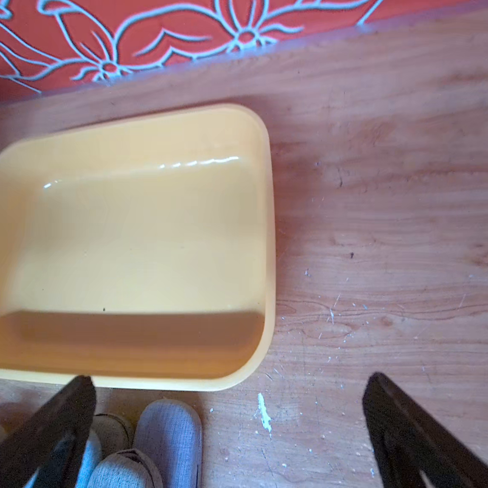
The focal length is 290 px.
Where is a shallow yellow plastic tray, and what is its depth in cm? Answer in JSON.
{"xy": [112, 278], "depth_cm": 34.8}
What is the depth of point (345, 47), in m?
0.372
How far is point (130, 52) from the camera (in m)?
0.455
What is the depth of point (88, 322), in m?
0.337
